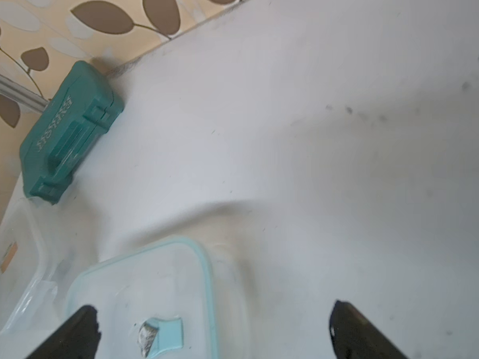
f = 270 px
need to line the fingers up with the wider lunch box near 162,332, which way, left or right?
left
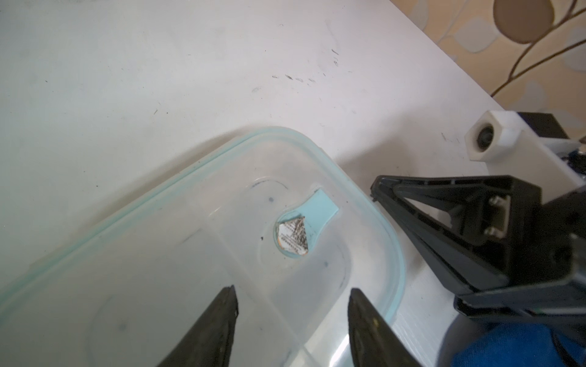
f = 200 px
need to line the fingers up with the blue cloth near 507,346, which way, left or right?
right
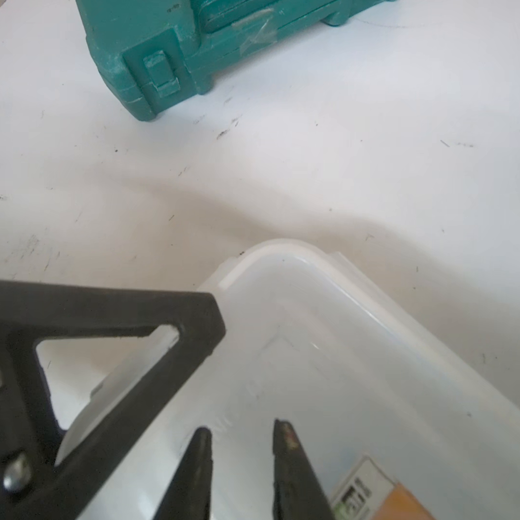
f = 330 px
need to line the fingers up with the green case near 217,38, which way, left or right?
left
